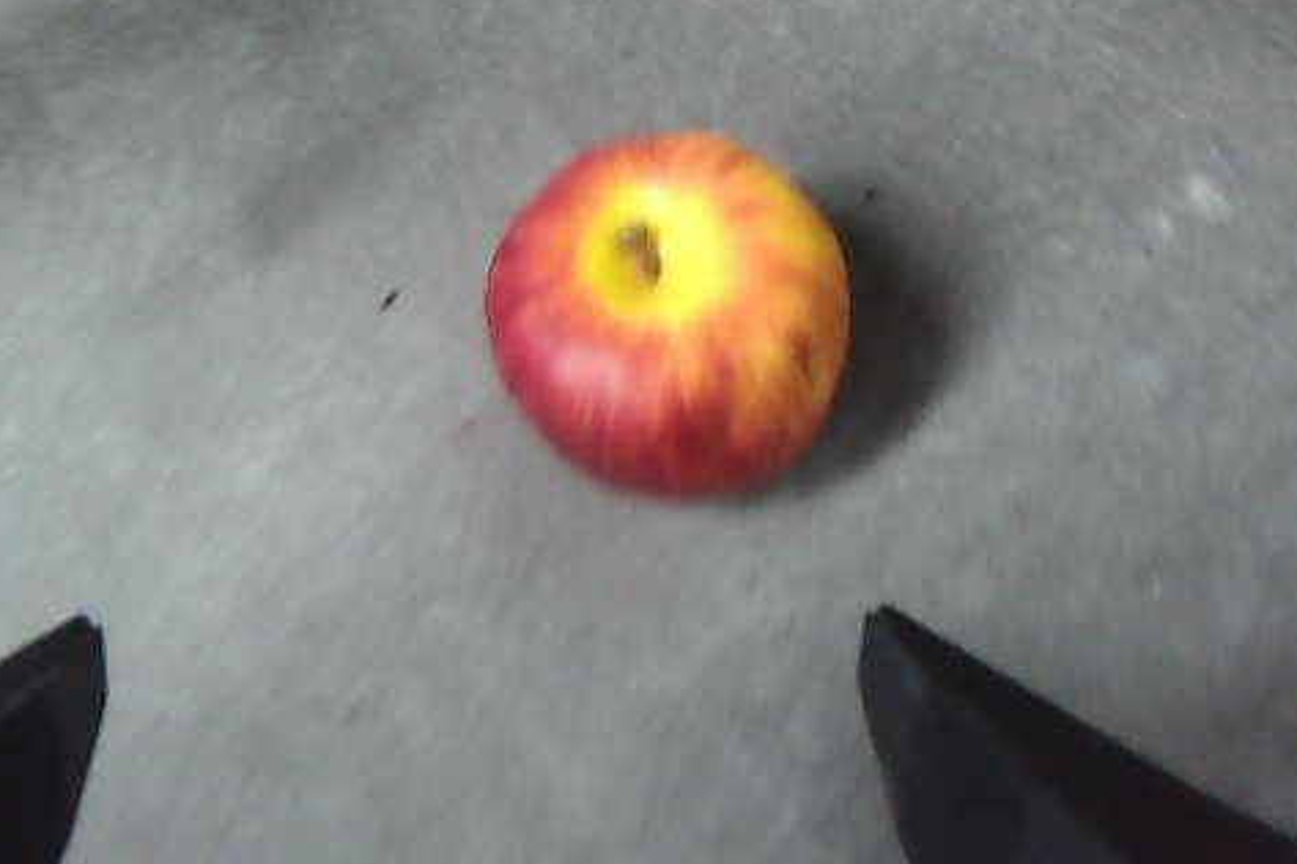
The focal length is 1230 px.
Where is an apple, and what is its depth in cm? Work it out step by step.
Location: (664, 289)
Endpoints: (545, 186), (805, 446)
Span in pixels = √((805 - 545)² + (446 - 186)²) = 368 px
Actual span ≈ 7.3 cm
Distance from the camera = focal length × actual span / span in pixels = 1230 × 7.3 / 368 = 24.4 cm
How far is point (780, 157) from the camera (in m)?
0.302
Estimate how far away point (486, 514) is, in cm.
29.0
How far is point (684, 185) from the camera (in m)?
0.237
